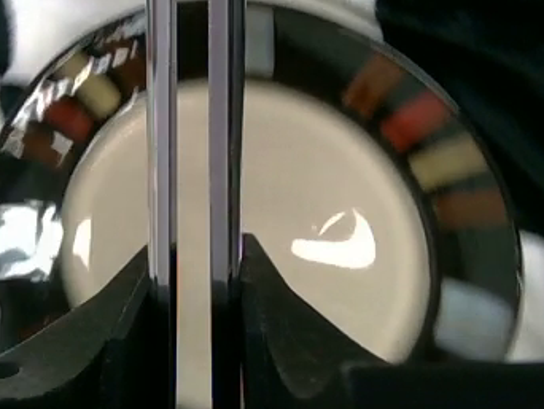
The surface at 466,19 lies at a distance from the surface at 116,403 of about 19.5 cm.
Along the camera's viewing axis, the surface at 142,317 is 9.3 cm out.
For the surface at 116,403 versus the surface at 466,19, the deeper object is the surface at 466,19.
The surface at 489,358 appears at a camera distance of 25.2 cm.
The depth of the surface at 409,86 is 22.2 cm.
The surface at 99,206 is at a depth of 27.2 cm.
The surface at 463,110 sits 22.9 cm from the camera.
